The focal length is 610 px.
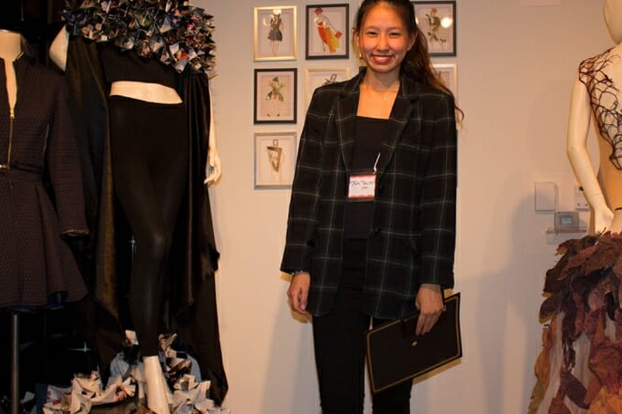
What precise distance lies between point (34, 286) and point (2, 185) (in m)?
0.36

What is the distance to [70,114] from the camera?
2308mm

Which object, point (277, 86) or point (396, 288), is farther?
point (277, 86)

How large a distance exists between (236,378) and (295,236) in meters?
1.41

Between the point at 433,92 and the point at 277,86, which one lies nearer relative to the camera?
the point at 433,92

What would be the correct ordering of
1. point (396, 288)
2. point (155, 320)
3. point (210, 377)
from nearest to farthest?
point (396, 288), point (155, 320), point (210, 377)

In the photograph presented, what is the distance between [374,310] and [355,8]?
1730 millimetres

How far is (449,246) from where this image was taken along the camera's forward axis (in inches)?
67.1

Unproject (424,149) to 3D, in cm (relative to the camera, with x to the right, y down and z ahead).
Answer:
(33, -17, 175)

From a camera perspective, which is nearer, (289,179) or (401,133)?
(401,133)

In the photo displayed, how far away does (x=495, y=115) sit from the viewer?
279 cm

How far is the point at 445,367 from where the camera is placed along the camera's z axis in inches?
109

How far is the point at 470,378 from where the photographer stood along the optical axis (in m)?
2.78

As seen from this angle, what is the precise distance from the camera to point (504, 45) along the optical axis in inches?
110

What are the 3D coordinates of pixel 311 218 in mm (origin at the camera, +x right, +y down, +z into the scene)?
(2, 34, 1770)

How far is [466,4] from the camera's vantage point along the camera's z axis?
2.81 m

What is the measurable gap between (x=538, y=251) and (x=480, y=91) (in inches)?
31.2

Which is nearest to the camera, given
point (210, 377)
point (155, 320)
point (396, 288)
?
point (396, 288)

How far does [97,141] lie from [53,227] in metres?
0.36

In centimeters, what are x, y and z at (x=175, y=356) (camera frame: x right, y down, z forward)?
(-57, 63, 262)

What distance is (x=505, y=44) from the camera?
279 centimetres

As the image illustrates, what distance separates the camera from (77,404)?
87.1 inches

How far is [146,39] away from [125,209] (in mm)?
663
